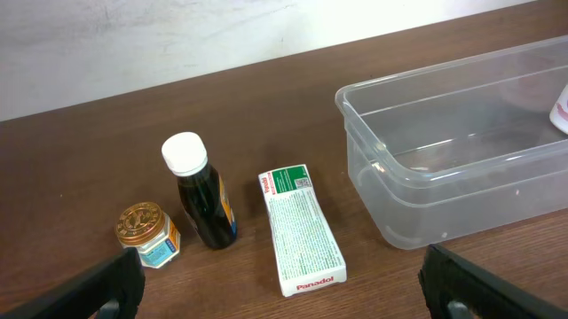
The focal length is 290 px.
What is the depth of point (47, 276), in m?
0.273
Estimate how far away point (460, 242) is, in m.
0.246
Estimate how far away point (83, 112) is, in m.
0.533
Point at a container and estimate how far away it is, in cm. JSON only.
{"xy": [458, 145], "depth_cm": 33.2}
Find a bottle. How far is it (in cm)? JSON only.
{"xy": [184, 153], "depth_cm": 21.1}
